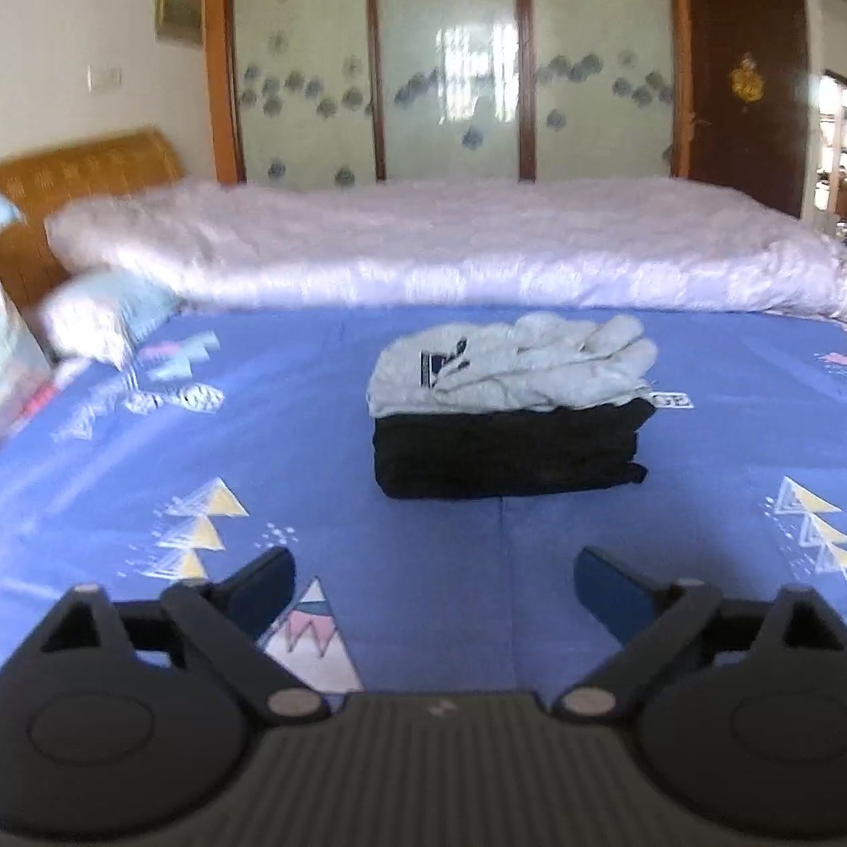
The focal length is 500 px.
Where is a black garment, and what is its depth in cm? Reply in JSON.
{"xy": [523, 452], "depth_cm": 41.3}
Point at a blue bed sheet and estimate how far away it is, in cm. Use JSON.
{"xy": [787, 455], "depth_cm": 44.9}
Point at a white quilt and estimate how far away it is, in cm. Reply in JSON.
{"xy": [653, 244], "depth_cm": 80.8}
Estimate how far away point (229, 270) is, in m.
0.86
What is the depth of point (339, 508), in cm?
42.9
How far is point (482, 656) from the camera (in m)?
0.31
